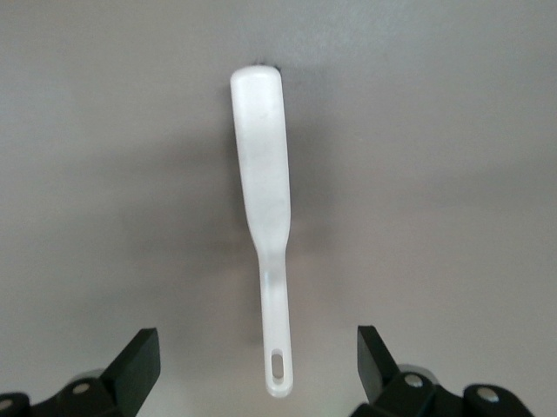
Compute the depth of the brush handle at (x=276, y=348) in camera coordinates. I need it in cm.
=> 29.5 centimetres
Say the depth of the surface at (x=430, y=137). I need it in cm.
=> 30.6 centimetres
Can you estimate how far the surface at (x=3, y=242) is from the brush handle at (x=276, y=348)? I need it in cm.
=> 30.2 centimetres
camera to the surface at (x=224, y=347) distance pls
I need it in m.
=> 0.393 metres
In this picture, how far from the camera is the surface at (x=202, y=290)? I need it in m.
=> 0.367 metres
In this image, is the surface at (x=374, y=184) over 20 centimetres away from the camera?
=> Yep
